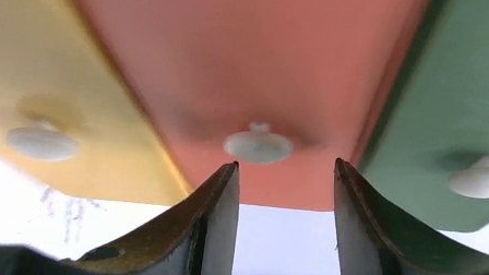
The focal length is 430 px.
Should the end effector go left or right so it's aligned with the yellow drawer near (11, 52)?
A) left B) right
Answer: A)
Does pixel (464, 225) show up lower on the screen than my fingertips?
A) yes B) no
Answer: A)
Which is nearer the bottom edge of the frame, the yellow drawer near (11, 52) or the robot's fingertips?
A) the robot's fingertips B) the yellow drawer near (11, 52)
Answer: A)
